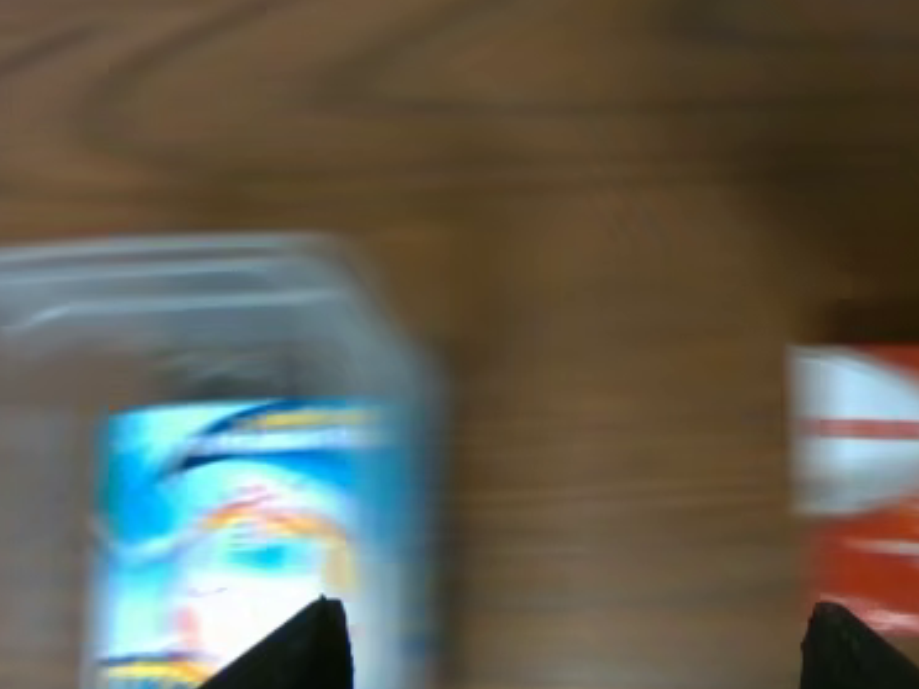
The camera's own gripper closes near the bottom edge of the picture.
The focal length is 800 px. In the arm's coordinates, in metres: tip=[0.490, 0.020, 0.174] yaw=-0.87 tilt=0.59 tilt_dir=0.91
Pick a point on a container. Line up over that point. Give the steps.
Container: pixel (43, 339)
Spot straight below the gripper: (650, 551)
Offset right in the picture ≈ -0.175 m
Offset up in the picture ≈ 0.064 m
Picture right, in the arm's axes = (cos(yaw), sin(yaw)) = (cos(-0.87), sin(-0.87)) = (0.645, -0.764)
Picture up, in the arm's axes = (-sin(yaw), cos(yaw)) = (0.764, 0.645)
Move = offset right × picture right + offset up × picture up = -0.175 × (0.645, -0.764) + 0.064 × (0.764, 0.645) = (-0.064, 0.175) m
New position = tip + move = (0.490, 0.020) + (-0.064, 0.175) = (0.426, 0.195) m
Length of the move = √((-0.064)² + 0.175²) = 0.186 m
Lined up to begin with (within 0.02 m)? 0.186 ≥ 0.02, so no
